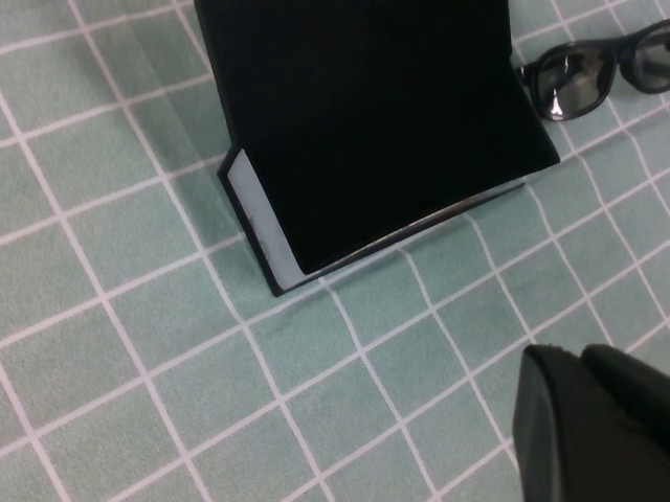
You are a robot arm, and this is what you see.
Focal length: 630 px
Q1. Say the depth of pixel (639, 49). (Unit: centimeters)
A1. It's about 39.9 cm away.

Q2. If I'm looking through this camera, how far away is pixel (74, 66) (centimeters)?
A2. I'd say 29.5 cm.

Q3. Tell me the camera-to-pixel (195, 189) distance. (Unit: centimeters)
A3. Roughly 30.0 cm from the viewpoint.

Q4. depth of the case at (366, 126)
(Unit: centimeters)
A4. Around 28.7 cm.

